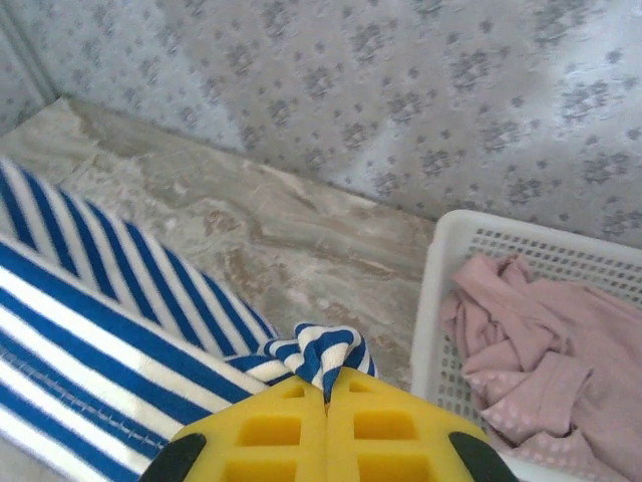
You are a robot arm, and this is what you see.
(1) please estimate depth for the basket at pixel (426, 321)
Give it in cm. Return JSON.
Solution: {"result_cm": 37.1}
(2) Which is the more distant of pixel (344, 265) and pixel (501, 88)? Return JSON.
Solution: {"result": "pixel (344, 265)"}
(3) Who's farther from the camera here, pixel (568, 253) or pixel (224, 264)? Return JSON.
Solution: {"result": "pixel (224, 264)"}
